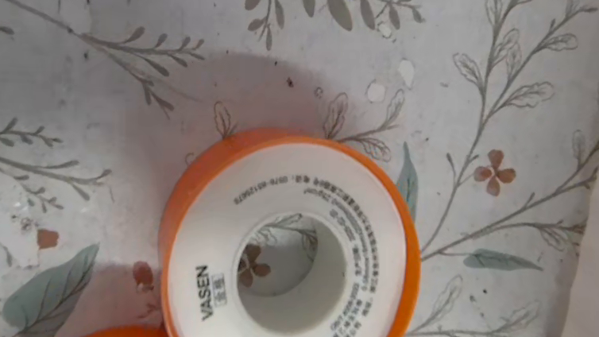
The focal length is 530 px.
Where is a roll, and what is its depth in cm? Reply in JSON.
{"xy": [288, 240], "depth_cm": 16.5}
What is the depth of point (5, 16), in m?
0.146
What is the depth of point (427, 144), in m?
0.168
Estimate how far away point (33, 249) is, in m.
0.151
